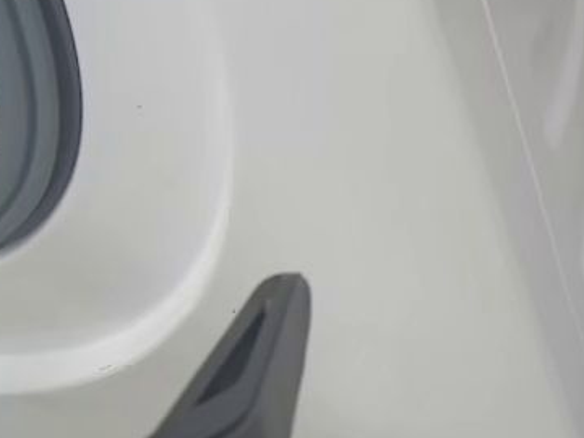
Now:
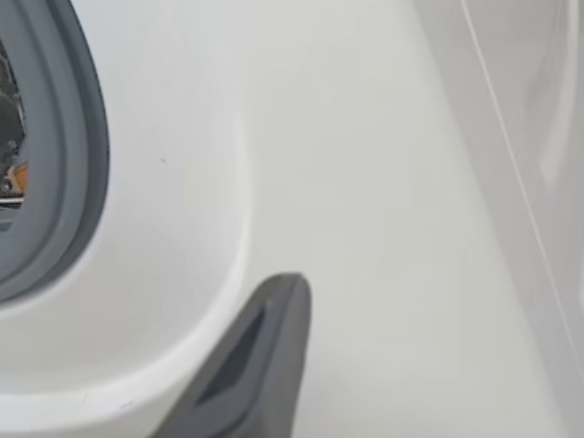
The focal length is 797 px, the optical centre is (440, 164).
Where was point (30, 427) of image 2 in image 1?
[5, 389]
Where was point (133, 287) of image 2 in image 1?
[111, 245]
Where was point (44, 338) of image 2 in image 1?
[19, 296]
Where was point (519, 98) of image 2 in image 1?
[524, 49]
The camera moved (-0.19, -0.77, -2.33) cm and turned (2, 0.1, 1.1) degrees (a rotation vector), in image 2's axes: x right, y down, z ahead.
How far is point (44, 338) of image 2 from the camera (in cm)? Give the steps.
Match in image 1: (19, 296)
Lens distortion: small
With the camera's turn undone = (19, 296) rotated by (-2, -0.1, -1.1) degrees = (17, 333)
Shift in x = 17 - 44 = -27 px
Pixels from centre = 17 - 440 = -423 px
Depth = (focal length * move right - pixels from centre * move ahead) / shift = (797 * (-0.19) - (-423) * (-2.33)) / (-27) = (-151.43 - 985.59) / (-27) = -1137.02 / (-27) = 42.1 cm
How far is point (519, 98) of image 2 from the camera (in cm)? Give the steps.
Match in image 1: (524, 49)
Lens distortion: small
With the camera's turn undone = (524, 49) rotated by (-2, -0.1, -1.1) degrees = (520, 76)
Shift in y = 76 - 98 = -22 px
Pixels from centre = 76 - 164 = -88 px
Depth = (focal length * move down - pixels from centre * move ahead) / shift = (797 * (-0.77) - (-88) * (-2.33)) / (-22) = (-613.69 - 205.04) / (-22) = -818.73 / (-22) = 37.2 cm
